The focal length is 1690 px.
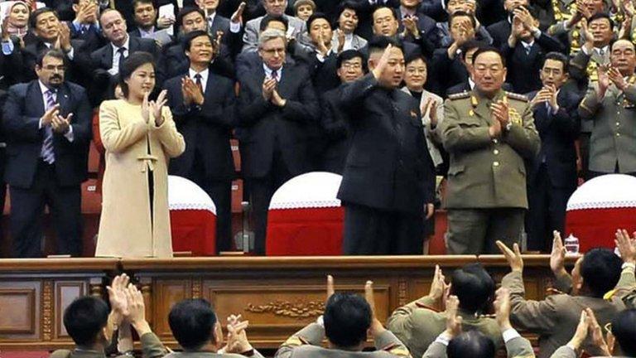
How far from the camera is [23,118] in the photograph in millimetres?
12148

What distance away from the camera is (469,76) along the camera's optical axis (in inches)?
517

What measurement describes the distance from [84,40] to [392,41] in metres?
3.94

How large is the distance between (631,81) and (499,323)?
5126 millimetres

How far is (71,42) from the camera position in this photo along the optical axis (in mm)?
13406

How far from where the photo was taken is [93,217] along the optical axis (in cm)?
1280

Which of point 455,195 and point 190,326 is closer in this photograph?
point 190,326

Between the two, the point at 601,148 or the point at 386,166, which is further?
the point at 601,148

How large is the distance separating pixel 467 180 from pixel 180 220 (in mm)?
2031

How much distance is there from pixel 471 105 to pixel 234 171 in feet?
9.11

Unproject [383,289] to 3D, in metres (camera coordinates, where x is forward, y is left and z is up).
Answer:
(9.47, -0.36, -0.62)

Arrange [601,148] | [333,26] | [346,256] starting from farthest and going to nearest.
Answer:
1. [333,26]
2. [601,148]
3. [346,256]

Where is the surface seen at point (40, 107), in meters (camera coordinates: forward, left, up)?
(12.28, 2.01, 0.52)

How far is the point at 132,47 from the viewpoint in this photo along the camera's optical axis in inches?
523

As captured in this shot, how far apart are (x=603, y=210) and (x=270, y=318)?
2598 millimetres

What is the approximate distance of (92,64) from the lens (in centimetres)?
1316

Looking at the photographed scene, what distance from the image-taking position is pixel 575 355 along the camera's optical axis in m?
7.19

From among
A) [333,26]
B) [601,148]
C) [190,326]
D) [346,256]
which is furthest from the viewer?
[333,26]

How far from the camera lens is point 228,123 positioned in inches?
489

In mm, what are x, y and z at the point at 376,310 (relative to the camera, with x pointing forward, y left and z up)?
(9414, -325, -730)

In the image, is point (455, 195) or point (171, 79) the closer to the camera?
point (455, 195)

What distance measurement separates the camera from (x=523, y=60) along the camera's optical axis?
1355cm

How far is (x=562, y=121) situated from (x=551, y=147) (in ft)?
0.95
